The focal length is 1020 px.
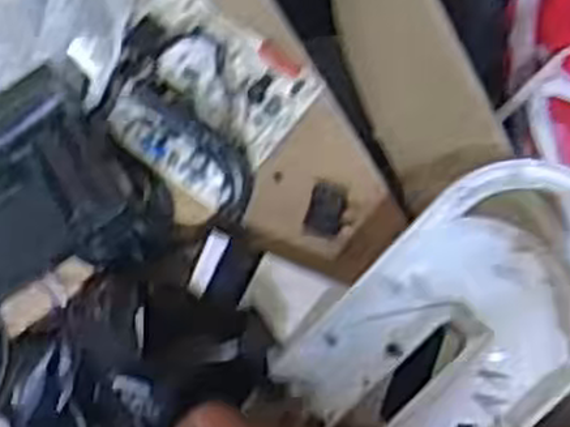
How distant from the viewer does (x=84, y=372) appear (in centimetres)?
59.7

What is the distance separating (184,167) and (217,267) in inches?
3.41

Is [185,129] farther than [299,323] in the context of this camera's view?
Yes

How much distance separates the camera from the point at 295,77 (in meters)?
0.712

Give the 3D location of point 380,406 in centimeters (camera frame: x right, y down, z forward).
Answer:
(5.6, 11.6, 62.3)

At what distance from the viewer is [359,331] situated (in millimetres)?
593

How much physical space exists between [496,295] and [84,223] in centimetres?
23.3

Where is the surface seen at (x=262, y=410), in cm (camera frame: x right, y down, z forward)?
(-1.3, 11.5, 60.0)

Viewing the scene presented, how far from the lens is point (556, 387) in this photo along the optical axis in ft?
1.759

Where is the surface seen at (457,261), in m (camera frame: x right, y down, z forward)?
(0.094, 0.026, 0.573)

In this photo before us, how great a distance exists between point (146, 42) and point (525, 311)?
1.046ft

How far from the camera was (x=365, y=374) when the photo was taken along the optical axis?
588 mm

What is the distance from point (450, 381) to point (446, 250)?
7.2 cm

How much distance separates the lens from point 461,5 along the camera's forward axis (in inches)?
29.96

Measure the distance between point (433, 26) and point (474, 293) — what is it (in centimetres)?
16.6

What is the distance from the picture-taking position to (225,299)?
0.624 m

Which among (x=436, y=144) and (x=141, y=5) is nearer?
(x=436, y=144)

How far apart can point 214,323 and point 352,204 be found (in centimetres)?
13.6

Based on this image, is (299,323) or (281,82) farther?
(281,82)

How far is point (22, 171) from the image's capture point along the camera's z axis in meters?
0.591

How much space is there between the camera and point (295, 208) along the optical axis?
0.685 meters
